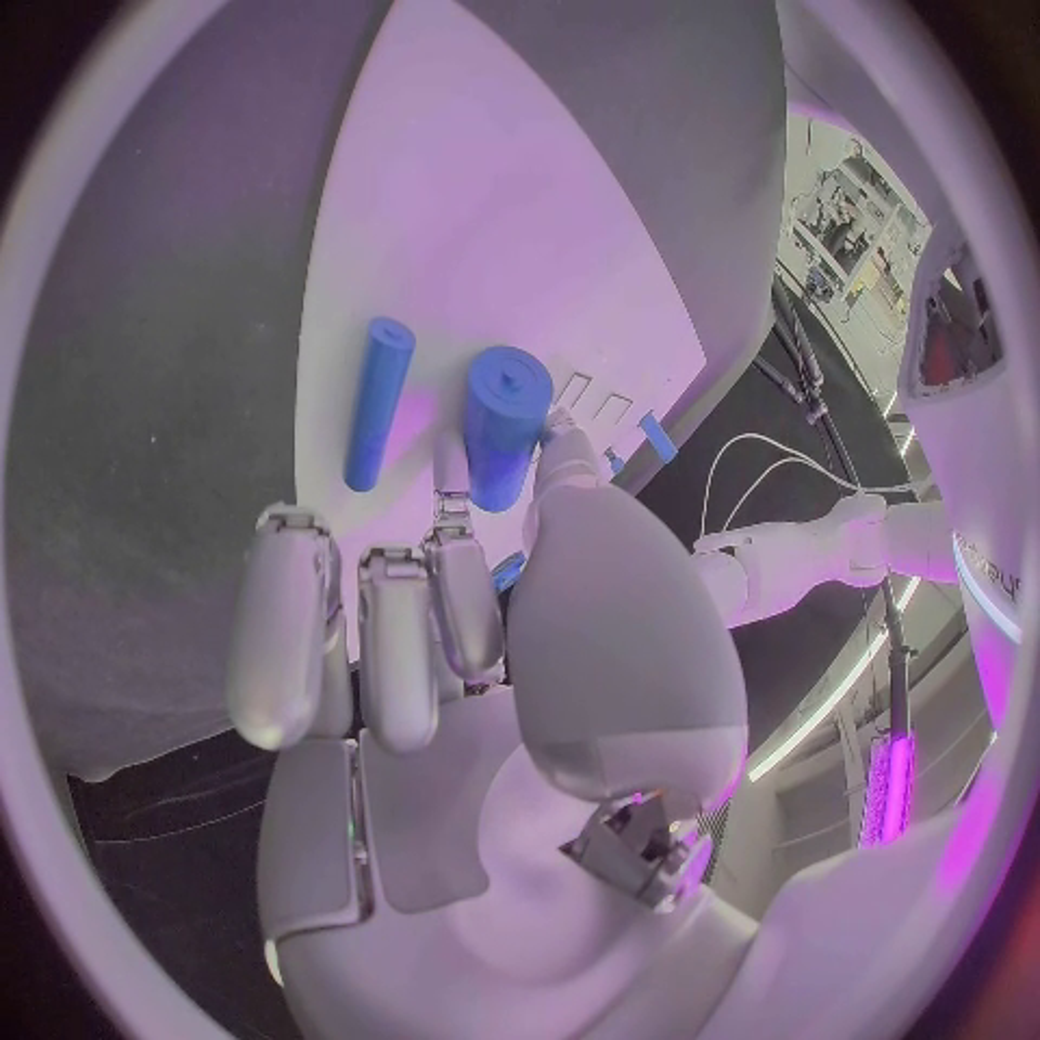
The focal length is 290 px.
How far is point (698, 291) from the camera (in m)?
0.165
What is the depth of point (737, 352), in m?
0.366
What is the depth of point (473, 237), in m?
0.071
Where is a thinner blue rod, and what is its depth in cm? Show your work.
Position in the image: (380, 406)
Edges: (353, 490), (395, 322)
Apparent size = √((395 − 353)² + (490 − 322)²) = 173 px
Real size ≈ 4.9 cm
Distance = focal length × real size ÷ apparent size = 290 × 4.9 ÷ 173 = 8.2 cm
